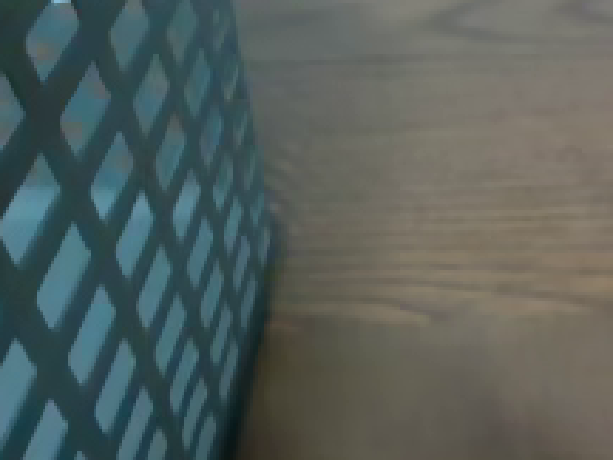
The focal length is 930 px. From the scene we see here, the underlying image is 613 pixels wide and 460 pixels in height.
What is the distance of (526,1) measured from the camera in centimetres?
59.4

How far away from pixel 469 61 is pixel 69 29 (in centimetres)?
37.5

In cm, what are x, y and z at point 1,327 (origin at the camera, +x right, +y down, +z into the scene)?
(-6.5, 2.1, 19.9)

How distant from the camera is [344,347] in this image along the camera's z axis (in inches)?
16.84

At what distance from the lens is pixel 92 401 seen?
244 millimetres

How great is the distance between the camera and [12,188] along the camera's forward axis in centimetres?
19.7

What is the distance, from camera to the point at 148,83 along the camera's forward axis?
270 millimetres

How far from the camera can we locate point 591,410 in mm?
380

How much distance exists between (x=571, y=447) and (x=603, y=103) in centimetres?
21.8

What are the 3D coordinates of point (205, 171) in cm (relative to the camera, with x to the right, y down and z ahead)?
(-3.5, -2.1, 32.3)

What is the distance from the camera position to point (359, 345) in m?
0.43

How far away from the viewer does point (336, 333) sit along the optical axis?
0.43 metres

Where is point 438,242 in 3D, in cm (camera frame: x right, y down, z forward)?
(6.6, 0.6, 46.2)

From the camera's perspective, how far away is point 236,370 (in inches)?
15.38

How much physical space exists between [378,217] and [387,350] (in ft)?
0.29

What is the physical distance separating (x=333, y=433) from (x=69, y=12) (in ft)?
0.76

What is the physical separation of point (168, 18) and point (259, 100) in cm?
29.8
